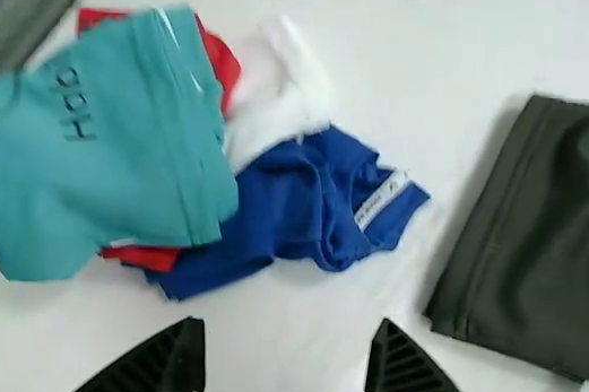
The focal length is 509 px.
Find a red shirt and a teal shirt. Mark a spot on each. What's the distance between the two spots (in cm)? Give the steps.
Red shirt: at (217, 60), depth ≈ 35.9 cm
Teal shirt: at (91, 137), depth ≈ 30.6 cm
Gap across the image ≈ 10.0 cm
Depth gap = 35.9 - 30.6 = 5.3 cm
Distance = sqrt(gap across the image^2 + depth gap^2) = sqrt(10.0^2 + 5.3^2) = 11.3 cm
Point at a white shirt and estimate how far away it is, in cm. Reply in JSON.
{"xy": [280, 86], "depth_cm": 35.4}
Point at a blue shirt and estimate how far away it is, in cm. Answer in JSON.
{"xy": [295, 216], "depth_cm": 31.6}
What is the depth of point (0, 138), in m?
0.302
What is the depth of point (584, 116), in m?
0.297
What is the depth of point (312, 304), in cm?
32.5
